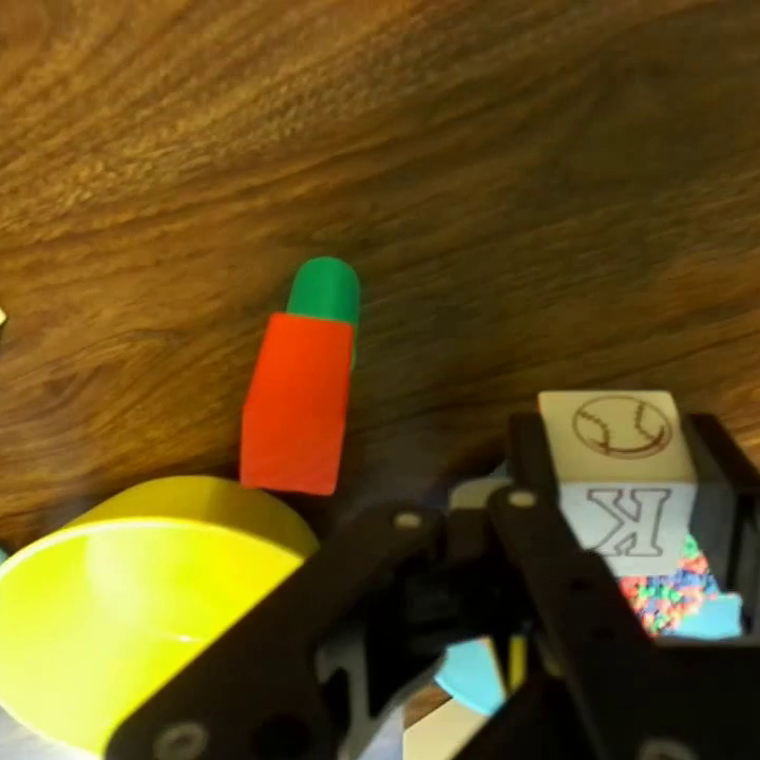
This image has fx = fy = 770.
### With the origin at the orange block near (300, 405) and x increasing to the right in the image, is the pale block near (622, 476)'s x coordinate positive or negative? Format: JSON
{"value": "positive"}

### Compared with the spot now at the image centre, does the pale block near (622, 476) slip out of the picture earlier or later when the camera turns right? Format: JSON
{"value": "later"}

